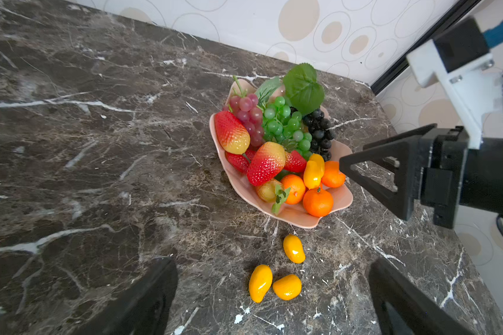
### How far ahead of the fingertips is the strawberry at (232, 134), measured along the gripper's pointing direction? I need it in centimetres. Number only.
17.4

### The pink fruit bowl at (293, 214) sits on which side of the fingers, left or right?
right

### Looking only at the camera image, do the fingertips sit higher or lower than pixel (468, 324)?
higher

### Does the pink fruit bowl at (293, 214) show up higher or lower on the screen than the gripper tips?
higher

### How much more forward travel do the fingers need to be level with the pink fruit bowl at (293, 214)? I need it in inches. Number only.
6.0

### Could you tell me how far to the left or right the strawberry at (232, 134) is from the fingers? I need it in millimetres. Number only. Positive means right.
-47

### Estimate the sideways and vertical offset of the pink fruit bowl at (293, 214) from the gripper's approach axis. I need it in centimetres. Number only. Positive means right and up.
[3.2, -10.1]

